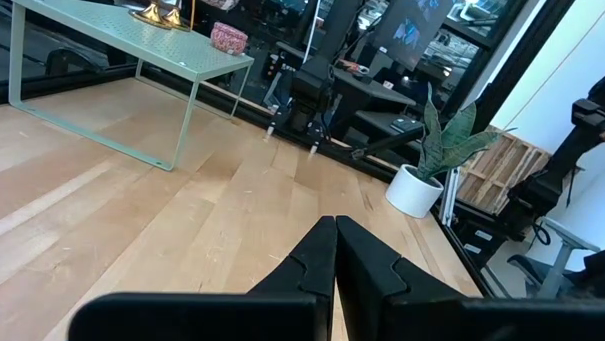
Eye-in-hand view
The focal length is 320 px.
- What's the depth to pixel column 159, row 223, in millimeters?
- Around 332 mm.
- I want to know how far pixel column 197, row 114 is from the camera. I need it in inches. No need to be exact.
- Depth: 25 in.
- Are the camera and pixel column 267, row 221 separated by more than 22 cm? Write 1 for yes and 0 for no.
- 1
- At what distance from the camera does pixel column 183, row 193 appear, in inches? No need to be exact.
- About 16 in.
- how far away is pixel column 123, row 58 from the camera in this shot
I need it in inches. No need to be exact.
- It's 27 in away.
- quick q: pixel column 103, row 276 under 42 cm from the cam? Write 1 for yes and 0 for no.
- 1
